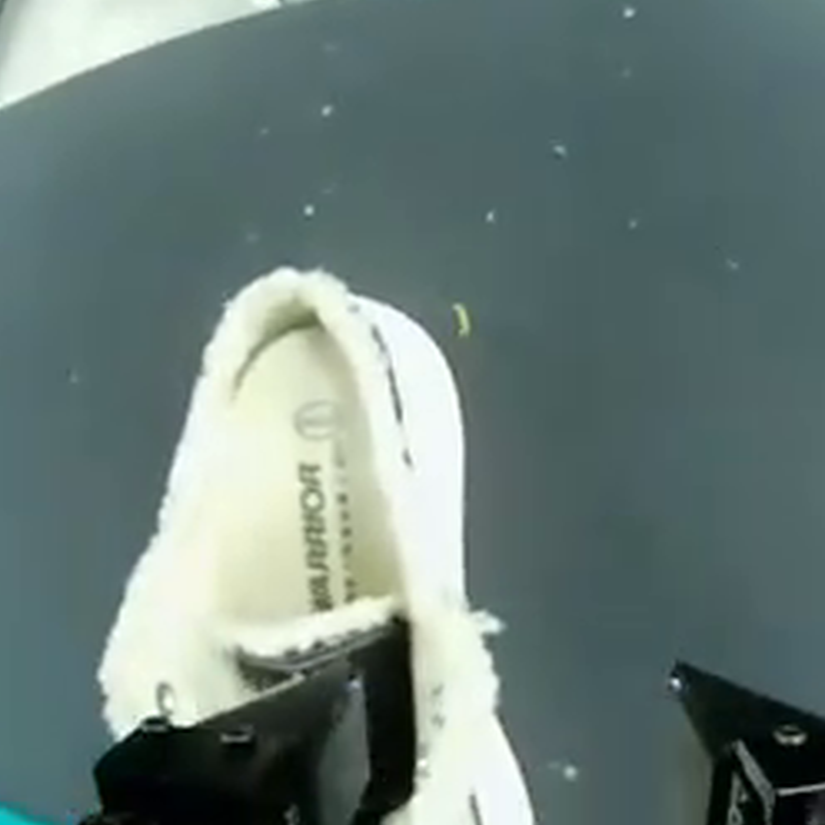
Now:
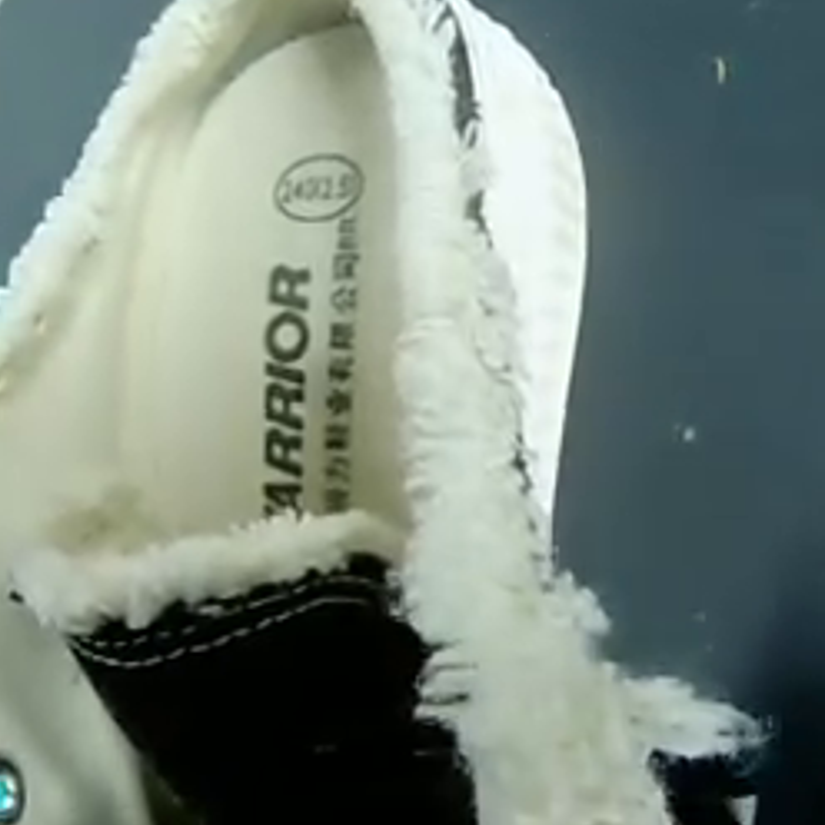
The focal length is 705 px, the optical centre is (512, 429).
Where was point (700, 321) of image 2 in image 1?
[534, 649]
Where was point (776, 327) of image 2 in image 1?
[627, 626]
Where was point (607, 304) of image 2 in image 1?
hidden
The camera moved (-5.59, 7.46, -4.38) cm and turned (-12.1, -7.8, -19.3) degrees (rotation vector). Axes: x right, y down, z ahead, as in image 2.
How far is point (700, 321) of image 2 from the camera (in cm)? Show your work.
In image 1: (534, 649)
Lens distortion: too large to triangulate
Estimated depth: about 28.4 cm
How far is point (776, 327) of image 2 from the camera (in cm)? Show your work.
In image 1: (627, 626)
Lens distortion: too large to triangulate
Estimated depth: about 27.5 cm
